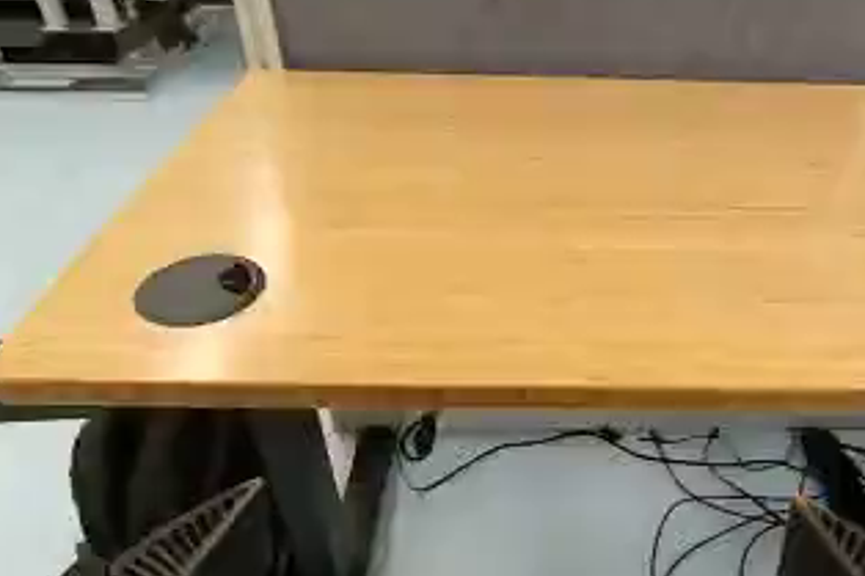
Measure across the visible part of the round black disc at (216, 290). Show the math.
Physical span ≈ 9.1 cm
Edges: (139, 290), (263, 290)
Span in pixels = 263 − 139 = 124 px
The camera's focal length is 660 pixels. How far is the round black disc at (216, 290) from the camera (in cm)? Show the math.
Distance = focal length × physical span ÷ span in pixels = 660 × 9.1 ÷ 124 = 48.4 cm
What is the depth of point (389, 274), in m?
0.515
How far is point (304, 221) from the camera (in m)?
0.571
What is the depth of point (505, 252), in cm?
54.4
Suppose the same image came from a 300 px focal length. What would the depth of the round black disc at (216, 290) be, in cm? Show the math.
Distance = focal length × physical span ÷ span in pixels = 300 × 9.1 ÷ 124 = 22.0 cm
